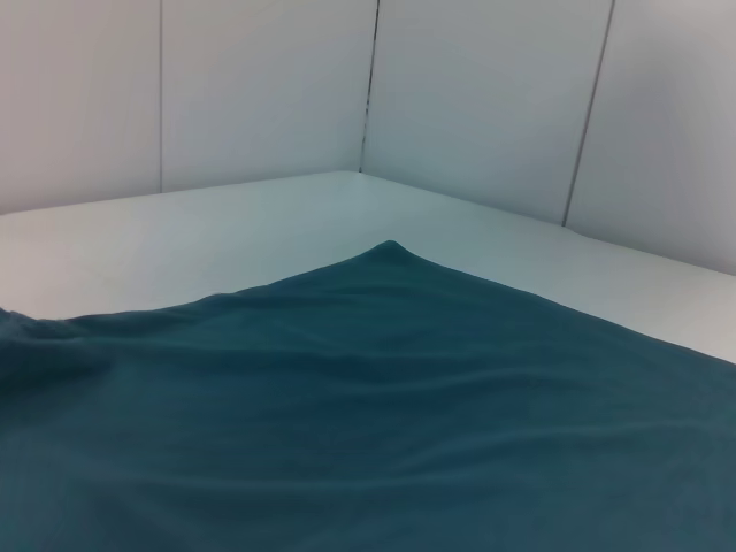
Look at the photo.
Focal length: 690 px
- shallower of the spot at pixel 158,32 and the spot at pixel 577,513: The spot at pixel 577,513
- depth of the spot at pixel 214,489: 34.0 cm
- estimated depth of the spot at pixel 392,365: 49.0 cm
